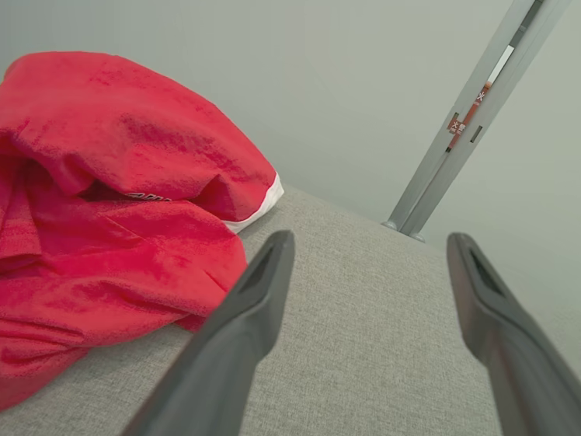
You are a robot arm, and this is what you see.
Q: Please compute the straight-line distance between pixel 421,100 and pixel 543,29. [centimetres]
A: 22.9 centimetres
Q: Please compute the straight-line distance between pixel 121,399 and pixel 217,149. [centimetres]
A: 18.7 centimetres
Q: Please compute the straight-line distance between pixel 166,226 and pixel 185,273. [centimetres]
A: 4.1 centimetres
